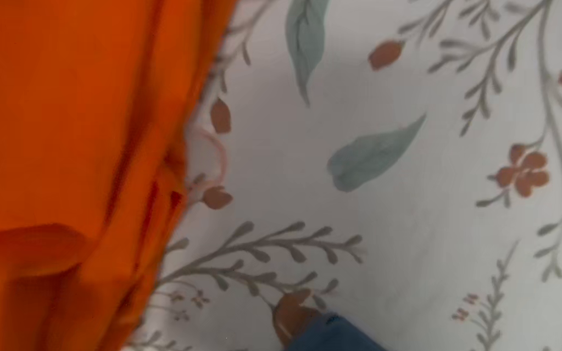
Operator: How far off is point (418, 100) from whoever took this picture?
a: 40mm
b: 112mm
c: 67mm
d: 24mm
Robot: b
Operator: Give me the range from the camera to point (289, 250).
a: 110mm
b: 207mm
Robot: a
Operator: Depth of point (187, 117) from the viewer?
a: 115mm
b: 188mm
c: 71mm
Robot: a
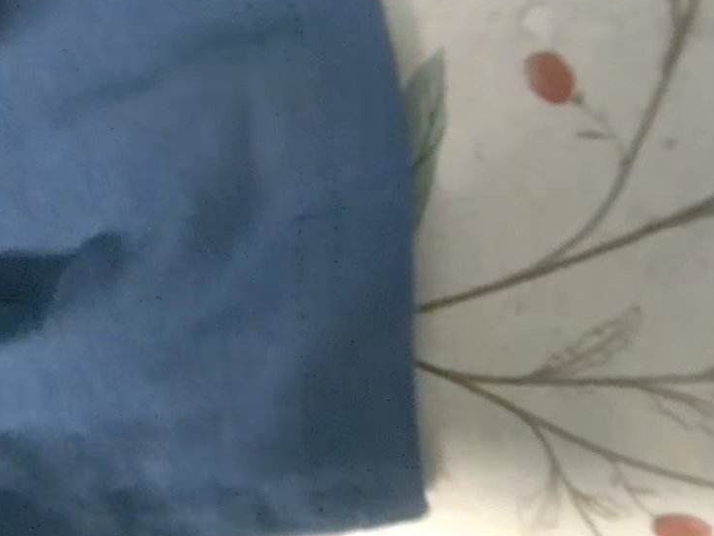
Operator: How far off is point (616, 392) from whoever took this picture?
a: 227mm
b: 440mm
c: 117mm
d: 61mm
Robot: c
Operator: Give me the range from the camera to point (239, 217).
a: 359mm
b: 58mm
c: 106mm
d: 195mm
Robot: c
Operator: Depth of point (515, 63) from the viewer?
a: 200mm
b: 711mm
c: 106mm
d: 377mm
Robot: c
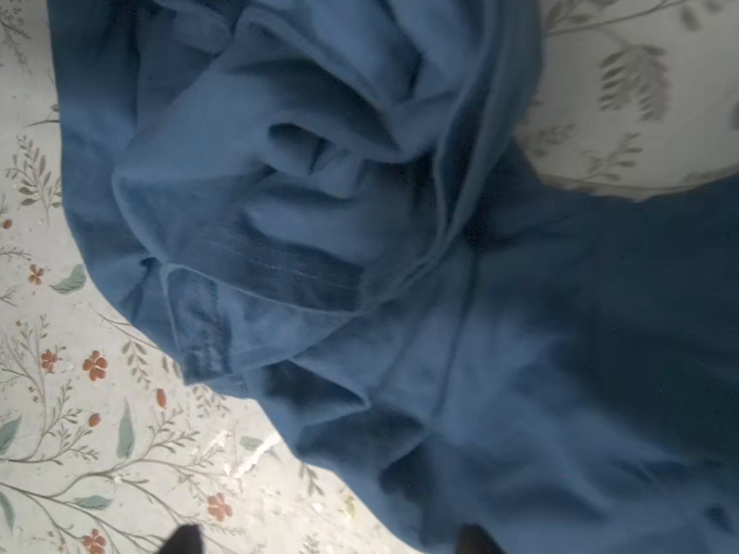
Operator: How far off is point (288, 40) from whoever took this picture?
a: 31mm
b: 124mm
c: 62mm
d: 16mm
Robot: b
Operator: Give me the range from the camera to point (87, 150).
a: 71mm
b: 217mm
c: 381mm
d: 124mm
Robot: b
Operator: Depth of point (530, 272) from the viewer?
a: 335mm
b: 625mm
c: 180mm
Robot: c
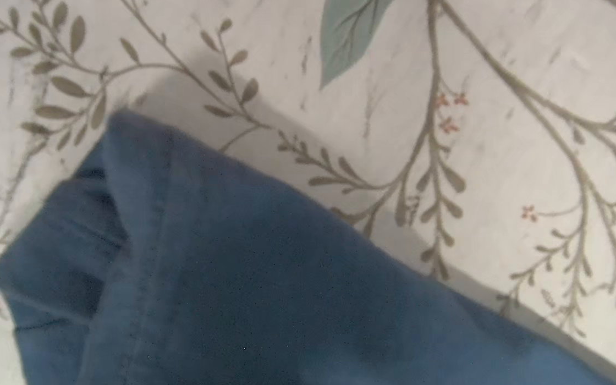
Operator: How far off is point (605, 205) from whoever took this picture?
a: 378mm
b: 161mm
c: 247mm
d: 105mm
Robot: d
Operator: Give me the range from the camera to point (215, 124).
a: 89mm
b: 161mm
Robot: a
Operator: Depth of point (317, 15) from the viewer?
a: 144mm
b: 91mm
Robot: b
